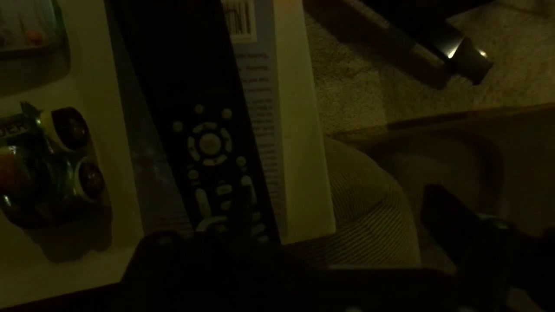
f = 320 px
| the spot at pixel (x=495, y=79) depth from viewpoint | 101.5 centimetres |
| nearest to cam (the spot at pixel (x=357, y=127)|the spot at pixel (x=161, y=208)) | The spot at pixel (x=161, y=208) |
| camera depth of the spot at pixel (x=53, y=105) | 23.6 centimetres |
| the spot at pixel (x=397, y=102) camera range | 99.7 centimetres |
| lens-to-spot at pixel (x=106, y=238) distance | 26.1 centimetres |
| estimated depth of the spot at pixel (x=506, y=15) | 98.1 centimetres |
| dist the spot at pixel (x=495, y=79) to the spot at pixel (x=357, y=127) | 46.7 centimetres |
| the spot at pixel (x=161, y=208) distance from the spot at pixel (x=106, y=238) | 7.6 centimetres |
